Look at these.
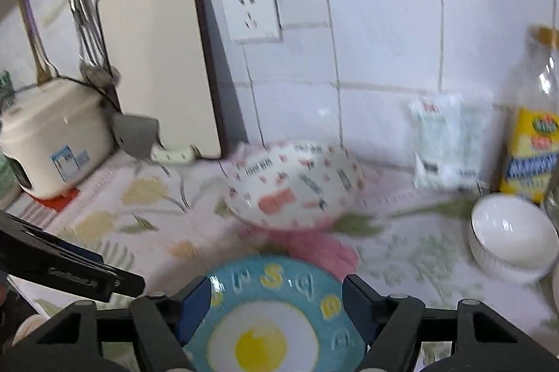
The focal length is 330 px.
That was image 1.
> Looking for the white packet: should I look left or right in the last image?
right
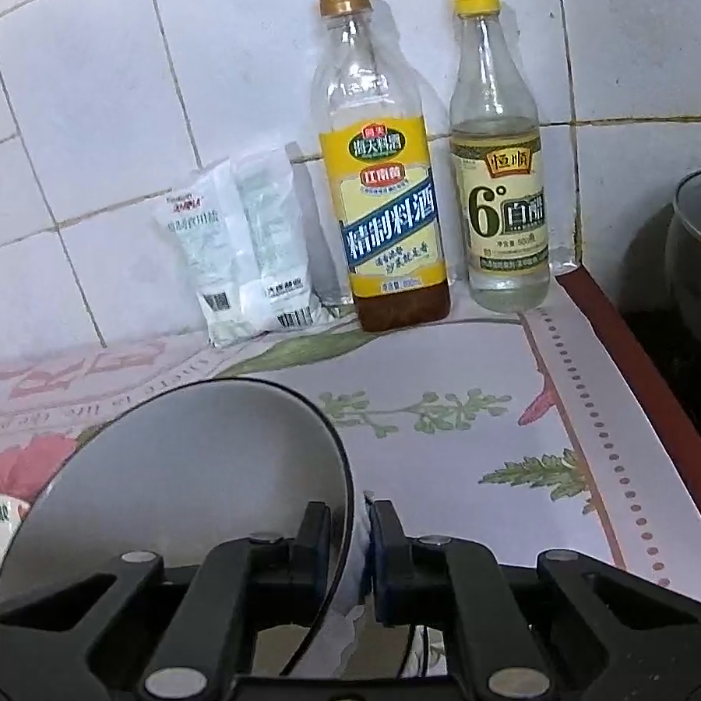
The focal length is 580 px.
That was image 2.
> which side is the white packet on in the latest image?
left
